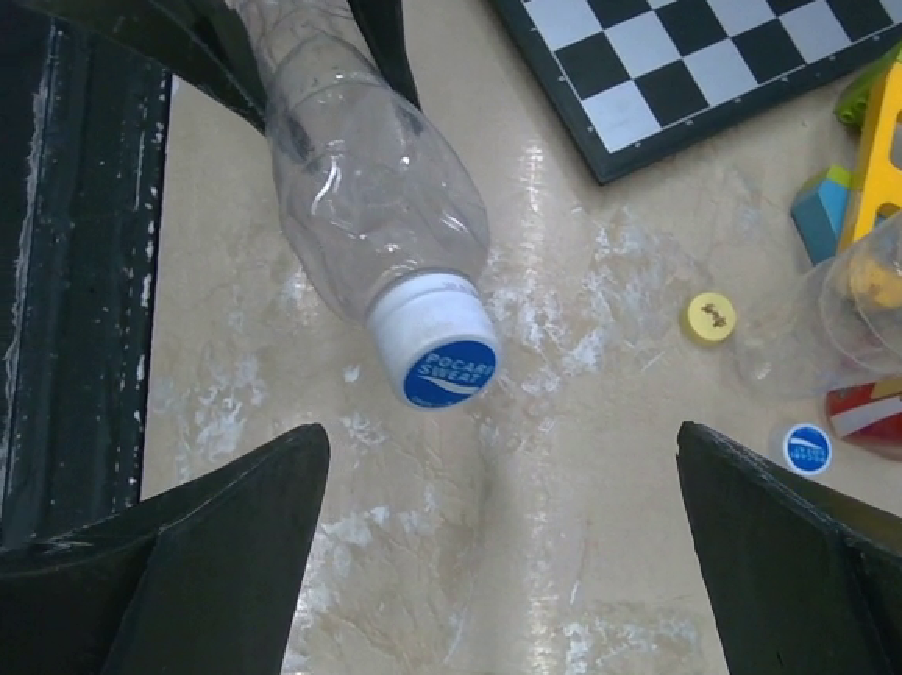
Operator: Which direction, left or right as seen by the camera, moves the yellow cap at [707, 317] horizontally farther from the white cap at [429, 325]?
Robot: right
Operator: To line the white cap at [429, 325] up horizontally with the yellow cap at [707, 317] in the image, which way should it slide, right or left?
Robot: right
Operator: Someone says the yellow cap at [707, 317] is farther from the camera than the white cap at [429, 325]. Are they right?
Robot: yes
